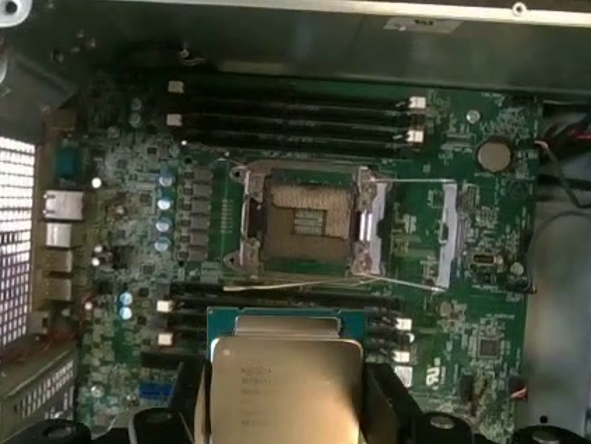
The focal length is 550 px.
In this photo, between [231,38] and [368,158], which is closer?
[231,38]

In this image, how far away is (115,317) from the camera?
35.2cm

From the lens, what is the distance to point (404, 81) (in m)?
0.353

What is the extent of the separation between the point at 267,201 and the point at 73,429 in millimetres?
265

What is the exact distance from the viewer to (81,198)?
12.58 inches

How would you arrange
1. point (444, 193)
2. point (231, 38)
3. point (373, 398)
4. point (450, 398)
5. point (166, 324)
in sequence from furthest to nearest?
point (450, 398)
point (166, 324)
point (444, 193)
point (231, 38)
point (373, 398)

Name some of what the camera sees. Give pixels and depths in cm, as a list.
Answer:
- cpu (285, 401): 13.6 cm

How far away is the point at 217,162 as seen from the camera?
0.353 meters

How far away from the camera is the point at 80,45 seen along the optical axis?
283 millimetres

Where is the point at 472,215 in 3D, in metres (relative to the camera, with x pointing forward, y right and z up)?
(0.365, 0.113, 0.004)

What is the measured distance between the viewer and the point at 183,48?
0.309 meters

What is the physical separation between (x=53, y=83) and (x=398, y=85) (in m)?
0.208

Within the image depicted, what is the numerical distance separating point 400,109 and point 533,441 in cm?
27.9

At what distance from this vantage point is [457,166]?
364mm

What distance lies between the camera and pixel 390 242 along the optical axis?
0.361 metres

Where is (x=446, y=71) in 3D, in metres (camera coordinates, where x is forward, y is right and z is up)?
(0.328, 0.087, 0.087)

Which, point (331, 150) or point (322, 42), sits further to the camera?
point (331, 150)

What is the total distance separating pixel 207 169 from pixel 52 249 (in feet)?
0.359
